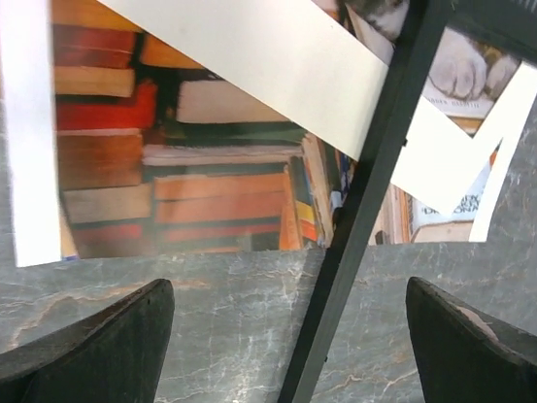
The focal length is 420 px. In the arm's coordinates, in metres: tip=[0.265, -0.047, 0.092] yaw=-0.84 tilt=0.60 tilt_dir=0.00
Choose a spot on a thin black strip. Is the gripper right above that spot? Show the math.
Thin black strip: pixel (390, 114)
Where the gripper would land: (222, 207)
Error right in the picture: about 0.092 m
Error up in the picture: about 0.043 m
Picture right, in the arm's axes = (cos(yaw), sin(yaw)) = (cos(-0.84), sin(-0.84)) = (0.667, -0.745)
Picture up, in the arm's axes = (-sin(yaw), cos(yaw)) = (0.745, 0.667)
Move = error right * picture right + error up * picture up = 0.092 * (0.667, -0.745) + 0.043 * (0.745, 0.667) = (0.093, -0.040) m
Goal = tip + move = (0.265, -0.047) + (0.093, -0.040) = (0.358, -0.087) m
Length of the move = sqrt(0.093^2 + (-0.040)^2) = 0.101 m
Lined up (within 0.02 m)? 0.101 >= 0.02, so no
